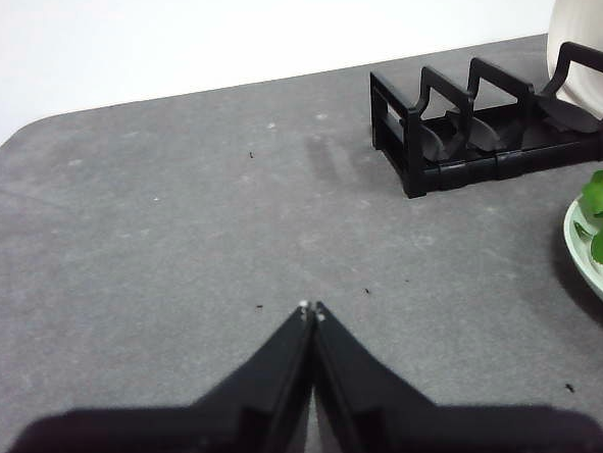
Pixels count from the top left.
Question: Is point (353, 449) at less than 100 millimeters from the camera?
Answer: Yes.

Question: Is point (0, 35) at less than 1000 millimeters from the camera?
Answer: Yes.

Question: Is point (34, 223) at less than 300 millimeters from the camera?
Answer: No.

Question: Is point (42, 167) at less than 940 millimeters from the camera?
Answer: Yes.

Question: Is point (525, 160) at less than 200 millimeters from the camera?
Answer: No.

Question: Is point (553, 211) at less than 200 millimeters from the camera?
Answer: No.

